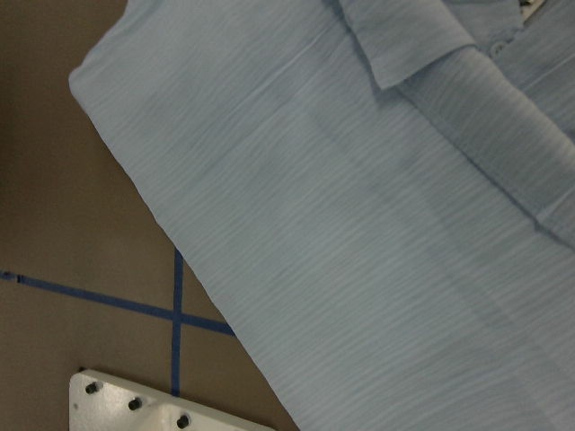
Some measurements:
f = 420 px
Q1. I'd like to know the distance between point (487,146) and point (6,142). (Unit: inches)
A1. roughly 20.1 inches

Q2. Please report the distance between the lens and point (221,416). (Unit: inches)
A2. roughly 14.8 inches

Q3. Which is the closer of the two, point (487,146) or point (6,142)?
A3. point (487,146)

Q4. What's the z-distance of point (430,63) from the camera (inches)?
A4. roughly 11.3 inches

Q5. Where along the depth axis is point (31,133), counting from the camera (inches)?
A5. roughly 18.4 inches

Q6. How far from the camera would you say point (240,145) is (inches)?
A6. roughly 14.1 inches

